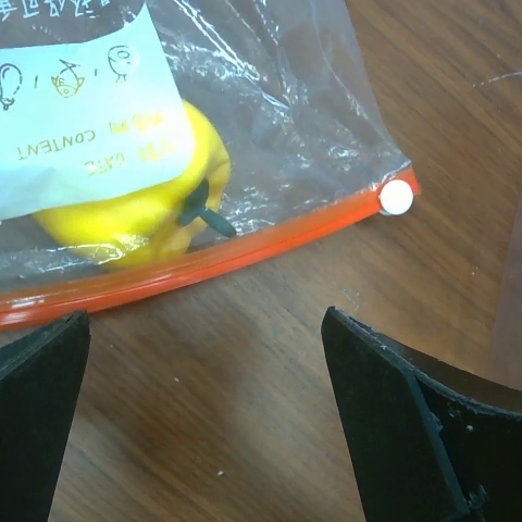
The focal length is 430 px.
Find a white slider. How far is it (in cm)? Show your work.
Pixel: (395, 196)
Edges: (378, 197), (413, 197)
Size in pixels = 413 - 378 = 35 px
True size ~ 1.8 cm
Depth = focal length * true size / size in pixels = 430 * 1.8 / 35 = 22.1 cm
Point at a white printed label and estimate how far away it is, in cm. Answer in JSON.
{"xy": [5, 143], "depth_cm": 13.6}
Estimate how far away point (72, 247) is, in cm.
19.6
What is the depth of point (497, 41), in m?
0.242
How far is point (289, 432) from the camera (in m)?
0.207
